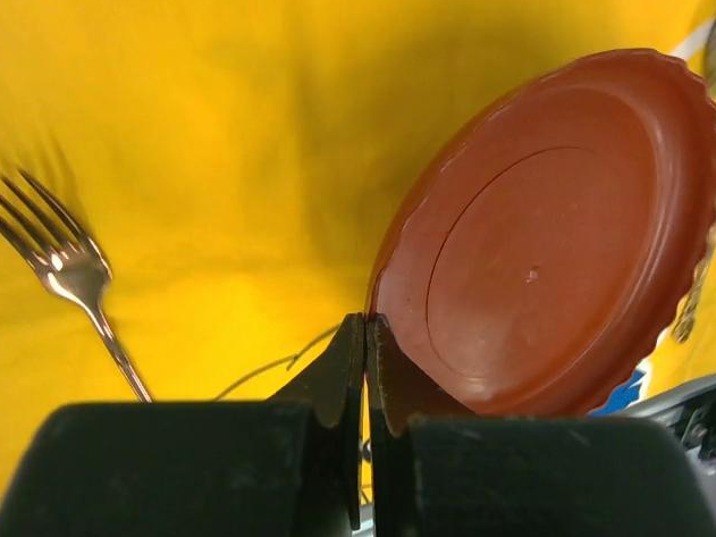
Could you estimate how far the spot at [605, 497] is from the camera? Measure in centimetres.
Relative to the camera, the spot at [605, 497] sits at a depth of 2.9 cm.
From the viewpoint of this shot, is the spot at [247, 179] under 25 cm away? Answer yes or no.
yes
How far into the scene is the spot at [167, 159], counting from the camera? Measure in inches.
In this image, the depth of the spot at [167, 159] is roughly 6.3 in.
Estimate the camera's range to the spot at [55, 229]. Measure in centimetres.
The distance from the camera to the spot at [55, 229] is 15.8 cm.
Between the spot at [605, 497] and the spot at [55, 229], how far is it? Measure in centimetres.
From the spot at [55, 229] to the spot at [605, 497] it is 18.2 cm.
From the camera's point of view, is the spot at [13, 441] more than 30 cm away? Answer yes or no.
no
